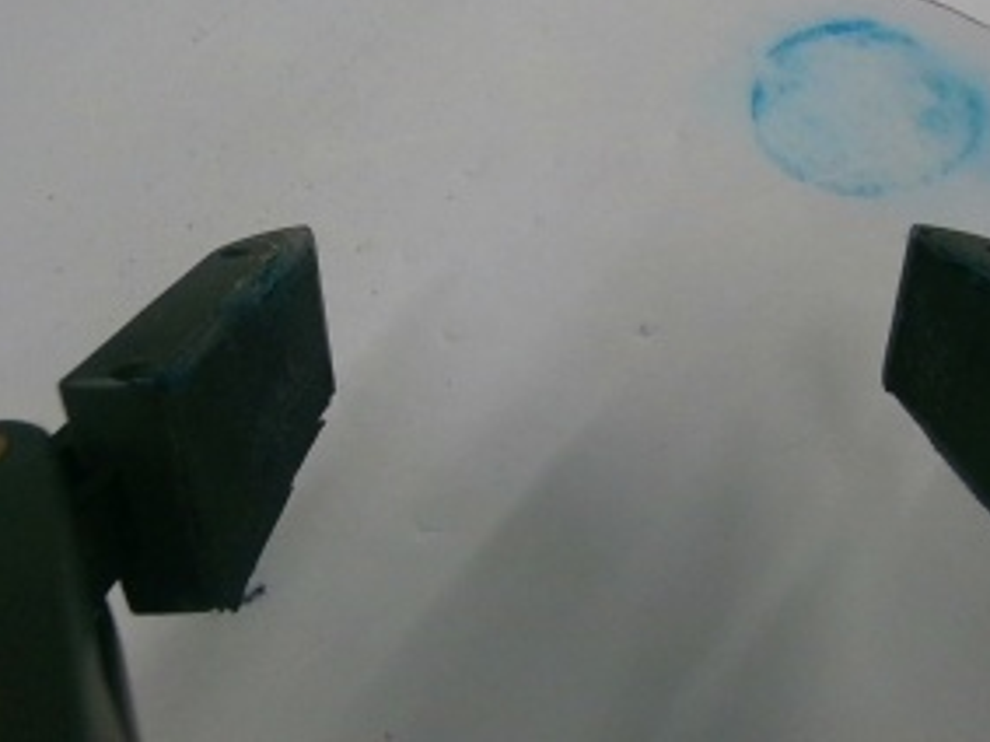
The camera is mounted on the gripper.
To find the stain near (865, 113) in a copy of this photo rotated 180 degrees, should you look on the right or left?
(A) left
(B) right
(A)

Is the right half of the image free of the stain?
(A) yes
(B) no
(B)

